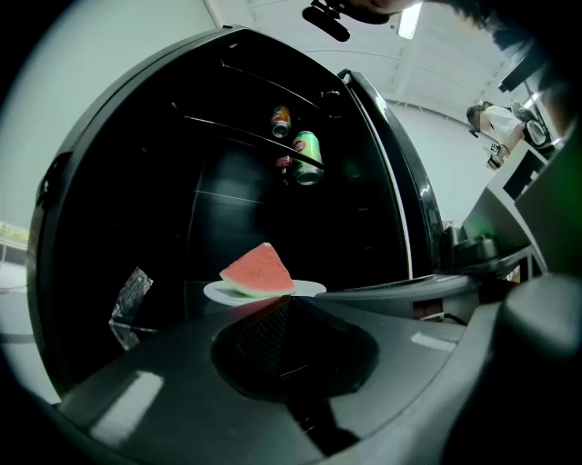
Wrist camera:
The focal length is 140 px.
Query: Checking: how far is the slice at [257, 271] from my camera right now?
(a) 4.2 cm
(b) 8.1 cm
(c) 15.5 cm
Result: c
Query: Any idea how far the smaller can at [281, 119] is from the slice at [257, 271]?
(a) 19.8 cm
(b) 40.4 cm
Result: b
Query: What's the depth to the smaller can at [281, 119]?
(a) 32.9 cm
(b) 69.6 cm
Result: a
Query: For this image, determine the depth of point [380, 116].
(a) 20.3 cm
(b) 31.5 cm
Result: a
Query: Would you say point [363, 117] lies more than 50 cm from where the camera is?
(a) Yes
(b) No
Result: b
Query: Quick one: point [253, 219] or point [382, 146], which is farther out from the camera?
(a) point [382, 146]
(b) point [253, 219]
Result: b
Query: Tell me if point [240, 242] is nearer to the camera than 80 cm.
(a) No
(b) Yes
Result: b
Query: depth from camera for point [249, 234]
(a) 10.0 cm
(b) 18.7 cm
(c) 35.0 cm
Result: c
